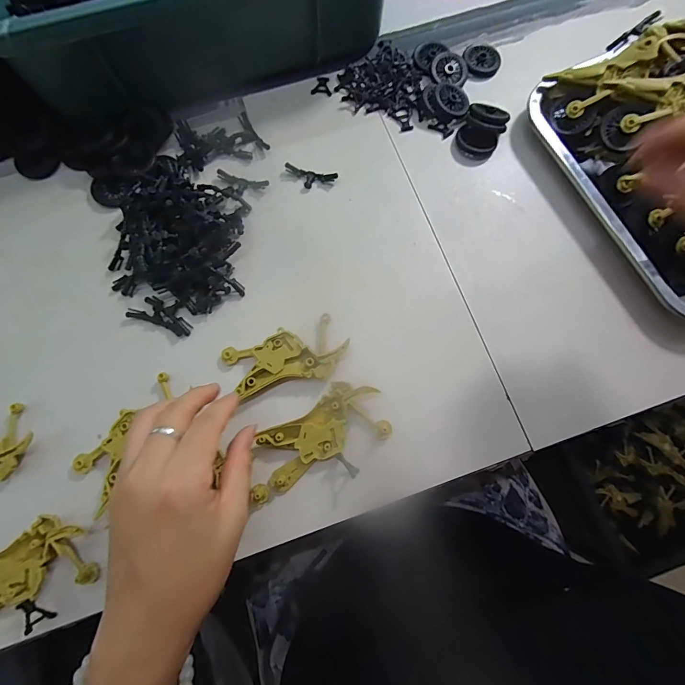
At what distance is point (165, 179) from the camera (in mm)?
324

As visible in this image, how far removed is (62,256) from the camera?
12.89 inches

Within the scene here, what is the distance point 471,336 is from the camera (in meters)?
0.313

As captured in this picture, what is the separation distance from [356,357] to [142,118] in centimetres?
29.3

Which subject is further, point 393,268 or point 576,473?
point 576,473

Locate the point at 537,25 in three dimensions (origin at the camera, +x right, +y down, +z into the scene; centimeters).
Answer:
(20.4, -33.2, 39.3)

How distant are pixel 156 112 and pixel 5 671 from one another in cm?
67.7

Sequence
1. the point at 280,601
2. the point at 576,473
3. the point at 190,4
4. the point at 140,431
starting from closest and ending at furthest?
the point at 140,431, the point at 190,4, the point at 280,601, the point at 576,473

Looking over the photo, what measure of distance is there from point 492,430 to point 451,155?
0.254 m

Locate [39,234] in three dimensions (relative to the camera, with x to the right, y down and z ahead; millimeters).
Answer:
(-267, -95, 330)

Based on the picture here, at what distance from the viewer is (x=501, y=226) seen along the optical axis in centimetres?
33.6

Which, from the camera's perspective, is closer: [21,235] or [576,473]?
[21,235]

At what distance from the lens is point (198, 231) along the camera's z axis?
30.4 cm

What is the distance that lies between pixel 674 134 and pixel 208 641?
86.7cm

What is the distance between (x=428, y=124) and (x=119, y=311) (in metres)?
0.331

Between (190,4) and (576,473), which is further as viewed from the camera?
(576,473)

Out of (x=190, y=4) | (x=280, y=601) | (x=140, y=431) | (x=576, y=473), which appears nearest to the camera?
(x=140, y=431)

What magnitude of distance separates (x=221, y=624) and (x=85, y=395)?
1.967 ft

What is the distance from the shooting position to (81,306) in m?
0.320

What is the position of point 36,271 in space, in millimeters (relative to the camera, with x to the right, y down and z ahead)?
(-265, -61, 325)

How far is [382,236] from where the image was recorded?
33.7 centimetres

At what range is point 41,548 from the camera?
26.2 cm

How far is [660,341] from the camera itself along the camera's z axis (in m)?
0.306
